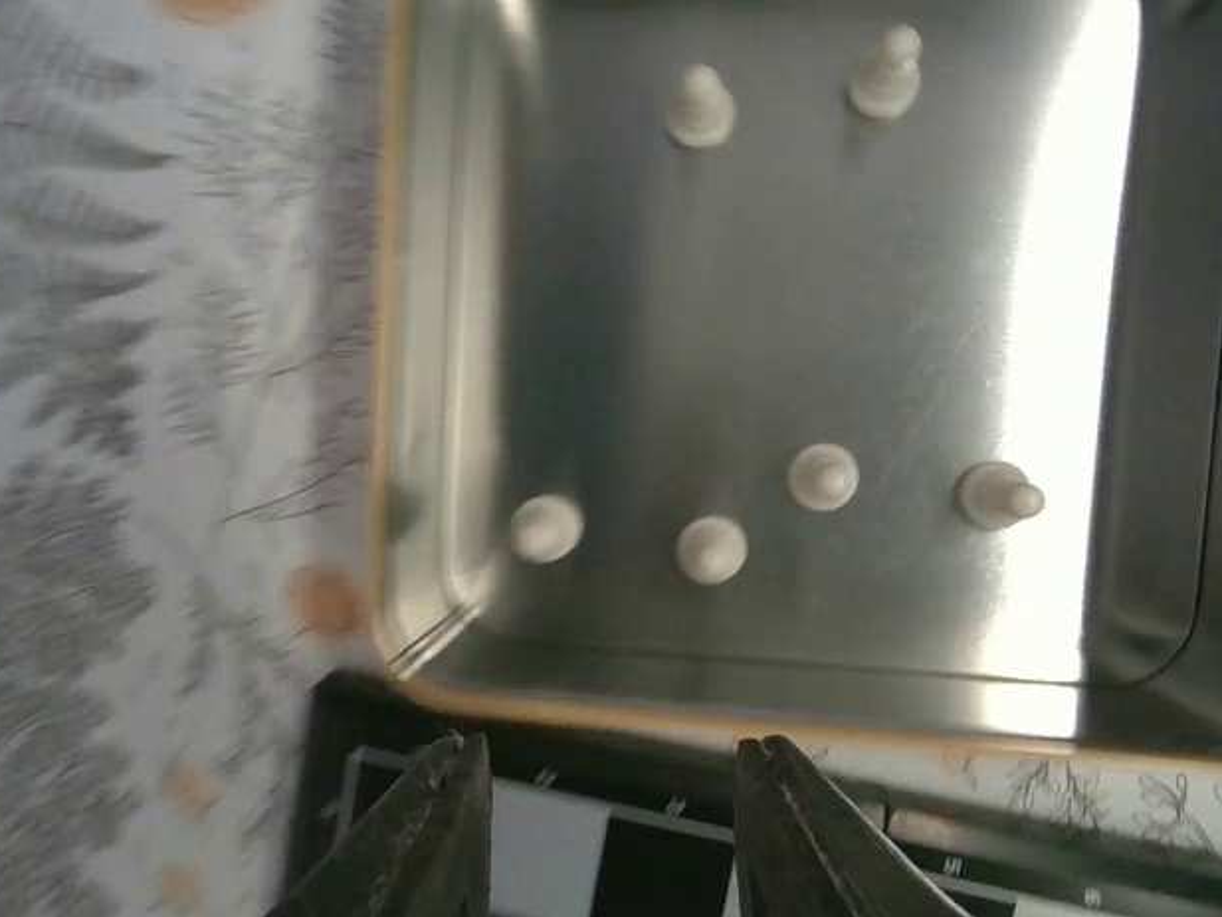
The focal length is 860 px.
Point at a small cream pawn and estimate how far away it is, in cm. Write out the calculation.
Location: (715, 539)
Edge pixels: (677, 559), (745, 542)
Size in the image = sqrt((745 - 677)^2 + (559 - 542)^2) = 70 px
Actual size: about 1.7 cm
Depth = focal length * actual size / size in the image = 860 * 1.7 / 70 = 20.9 cm
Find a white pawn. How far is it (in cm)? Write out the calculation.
Location: (704, 107)
Edge pixels: (687, 145), (718, 78)
Size in the image = sqrt((718 - 687)^2 + (145 - 78)^2) = 74 px
Actual size: about 1.6 cm
Depth = focal length * actual size / size in the image = 860 * 1.6 / 74 = 18.6 cm
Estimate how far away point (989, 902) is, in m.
0.196
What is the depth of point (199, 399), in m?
0.228
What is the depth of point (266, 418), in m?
0.226
